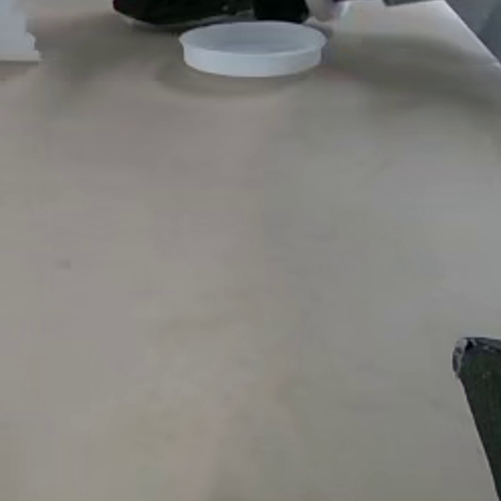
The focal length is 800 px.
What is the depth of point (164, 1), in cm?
43.6
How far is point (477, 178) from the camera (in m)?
0.266
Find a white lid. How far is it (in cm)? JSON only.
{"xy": [245, 49], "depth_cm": 38.7}
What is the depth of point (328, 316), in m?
0.198
